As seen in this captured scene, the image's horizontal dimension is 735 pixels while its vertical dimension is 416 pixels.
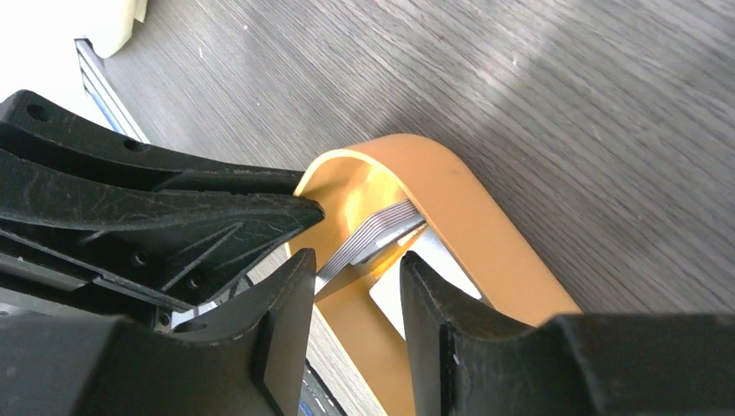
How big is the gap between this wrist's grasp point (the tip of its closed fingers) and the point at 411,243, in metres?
0.027

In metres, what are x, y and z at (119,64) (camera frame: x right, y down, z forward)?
(-0.271, -0.165, 0.412)

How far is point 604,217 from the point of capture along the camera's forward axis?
122 mm

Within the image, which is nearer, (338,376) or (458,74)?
(458,74)

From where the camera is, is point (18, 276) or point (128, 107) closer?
point (18, 276)

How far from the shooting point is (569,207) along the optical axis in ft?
0.424

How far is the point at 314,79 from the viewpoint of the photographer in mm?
198

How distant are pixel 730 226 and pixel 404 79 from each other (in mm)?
117

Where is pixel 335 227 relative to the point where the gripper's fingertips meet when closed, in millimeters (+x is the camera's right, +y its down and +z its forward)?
(-11, -10, 47)

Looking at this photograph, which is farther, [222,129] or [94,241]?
[222,129]

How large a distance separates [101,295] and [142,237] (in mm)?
32

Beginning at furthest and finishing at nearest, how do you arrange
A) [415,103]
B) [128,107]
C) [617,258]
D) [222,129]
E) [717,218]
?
[128,107] > [222,129] > [415,103] > [617,258] > [717,218]

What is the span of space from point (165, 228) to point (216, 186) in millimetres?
27

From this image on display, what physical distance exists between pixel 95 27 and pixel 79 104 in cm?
28.8

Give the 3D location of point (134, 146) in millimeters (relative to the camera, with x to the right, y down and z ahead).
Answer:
(-97, -28, 159)

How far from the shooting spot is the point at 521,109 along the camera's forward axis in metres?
0.129

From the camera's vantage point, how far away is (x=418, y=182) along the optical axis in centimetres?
11.5

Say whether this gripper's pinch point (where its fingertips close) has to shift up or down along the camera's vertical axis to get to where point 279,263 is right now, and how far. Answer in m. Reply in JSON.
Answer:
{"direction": "down", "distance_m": 0.024}

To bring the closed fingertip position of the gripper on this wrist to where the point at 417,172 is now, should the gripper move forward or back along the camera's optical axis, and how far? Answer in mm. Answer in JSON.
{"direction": "back", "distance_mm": 30}

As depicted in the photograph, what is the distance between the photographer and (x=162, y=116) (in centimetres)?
37.4

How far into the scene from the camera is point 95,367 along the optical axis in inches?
1.25

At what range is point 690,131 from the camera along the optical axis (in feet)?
0.328

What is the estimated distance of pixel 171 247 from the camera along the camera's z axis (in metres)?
0.163

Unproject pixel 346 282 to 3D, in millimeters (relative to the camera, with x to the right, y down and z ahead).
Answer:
(-8, 33, 180)

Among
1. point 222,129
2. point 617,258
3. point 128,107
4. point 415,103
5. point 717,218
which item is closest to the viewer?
point 717,218

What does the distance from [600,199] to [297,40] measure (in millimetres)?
159

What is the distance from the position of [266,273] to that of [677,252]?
11.33 inches
